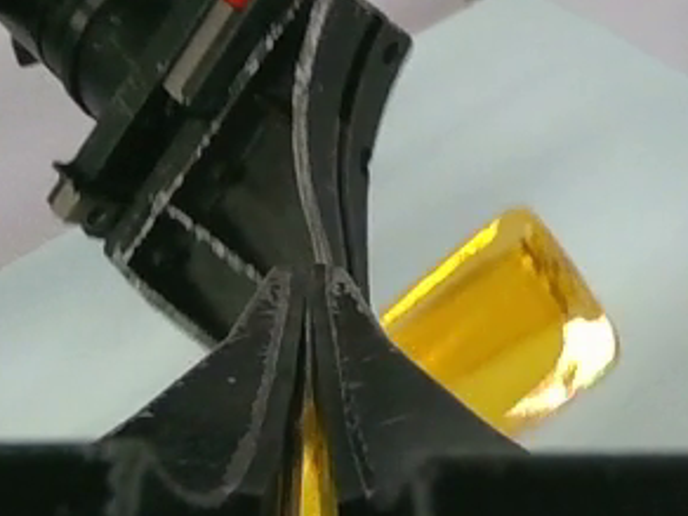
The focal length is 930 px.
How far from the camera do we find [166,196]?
25.8cm

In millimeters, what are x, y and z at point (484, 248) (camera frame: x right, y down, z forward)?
(33, -3, 223)

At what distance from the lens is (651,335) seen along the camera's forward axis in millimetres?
666

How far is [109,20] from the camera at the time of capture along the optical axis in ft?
0.90

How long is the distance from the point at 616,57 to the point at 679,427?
39.1cm

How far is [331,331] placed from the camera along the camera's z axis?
0.368 ft

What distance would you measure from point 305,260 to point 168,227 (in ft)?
0.14

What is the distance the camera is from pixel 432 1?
98.9 cm

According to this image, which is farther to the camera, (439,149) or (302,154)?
(439,149)

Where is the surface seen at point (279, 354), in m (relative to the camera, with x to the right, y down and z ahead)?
(-0.007, 0.011, 0.104)

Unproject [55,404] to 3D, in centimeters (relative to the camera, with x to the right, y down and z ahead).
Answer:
(-22.2, 11.2, 71.3)

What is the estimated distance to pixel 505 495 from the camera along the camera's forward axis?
3.4 cm

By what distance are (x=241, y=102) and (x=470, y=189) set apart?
21.66 inches

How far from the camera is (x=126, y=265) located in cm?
25.9

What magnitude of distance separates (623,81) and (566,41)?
0.263 ft

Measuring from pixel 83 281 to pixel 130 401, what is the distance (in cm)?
14.0

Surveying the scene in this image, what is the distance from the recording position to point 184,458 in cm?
7.5

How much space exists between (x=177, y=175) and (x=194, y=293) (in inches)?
1.32

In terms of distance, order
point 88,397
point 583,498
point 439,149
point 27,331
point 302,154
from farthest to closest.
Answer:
point 439,149, point 27,331, point 88,397, point 302,154, point 583,498

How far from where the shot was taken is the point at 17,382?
73.0cm

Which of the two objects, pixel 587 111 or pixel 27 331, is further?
pixel 587 111

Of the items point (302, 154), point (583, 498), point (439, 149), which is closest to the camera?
point (583, 498)
